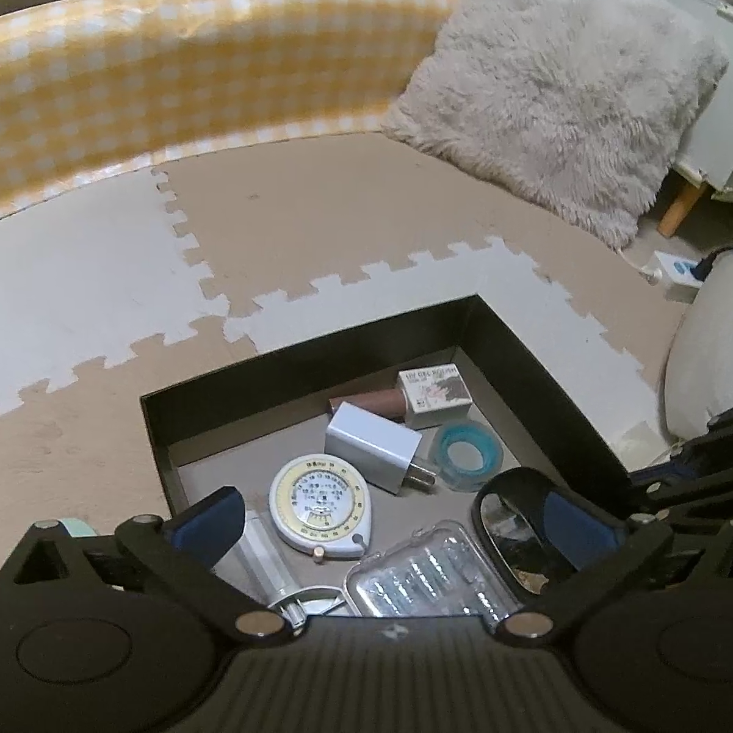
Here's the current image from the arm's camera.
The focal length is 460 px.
> A box must be placed so both the blue tape roll seen at (475, 434) and the round white tape measure seen at (319, 494) are to its right in the image. Which one should it sit just beside, the blue tape roll seen at (475, 434) or the round white tape measure seen at (319, 494)?
the round white tape measure
> Looking from the camera, where would a wedge on the round white tape measure seen at (319, 494) stop it from drifting sideways into the blue tape roll seen at (475, 434), left or right?
right
